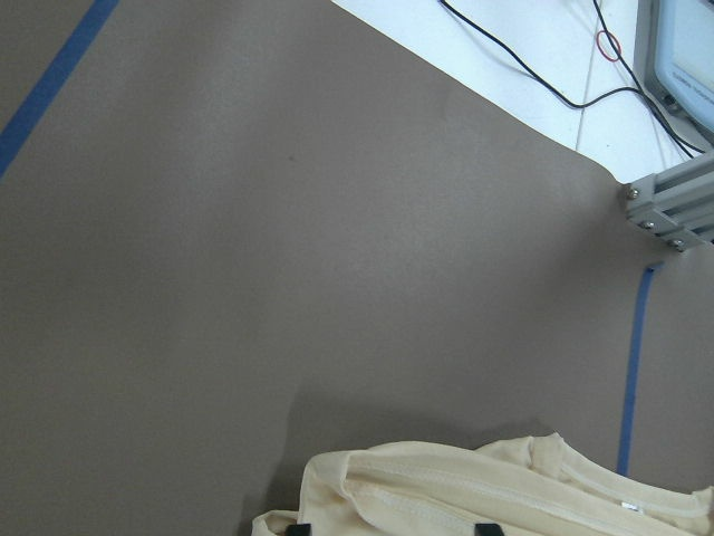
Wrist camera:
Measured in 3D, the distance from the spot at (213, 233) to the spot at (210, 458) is 10.9 cm.
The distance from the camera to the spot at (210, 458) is 24.0 cm.
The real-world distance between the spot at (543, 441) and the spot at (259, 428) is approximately 17.1 cm.
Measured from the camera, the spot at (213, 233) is 26.6 cm away.
